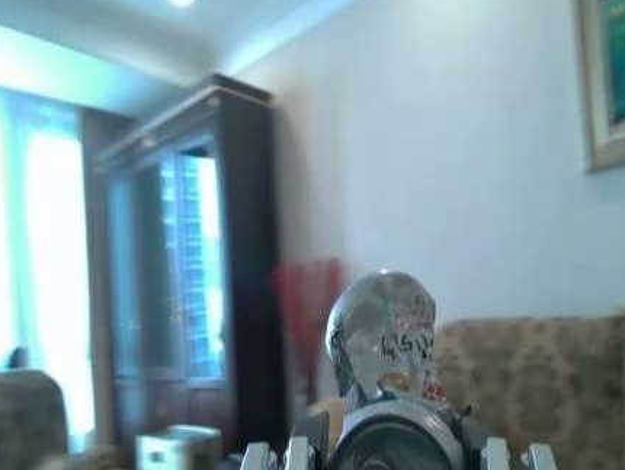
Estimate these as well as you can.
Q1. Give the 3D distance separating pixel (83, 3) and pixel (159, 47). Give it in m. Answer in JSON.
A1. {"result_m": 0.49}

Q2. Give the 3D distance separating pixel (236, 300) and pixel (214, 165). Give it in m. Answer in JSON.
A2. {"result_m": 0.60}

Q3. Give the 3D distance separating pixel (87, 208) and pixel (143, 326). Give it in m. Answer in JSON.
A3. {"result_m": 0.97}

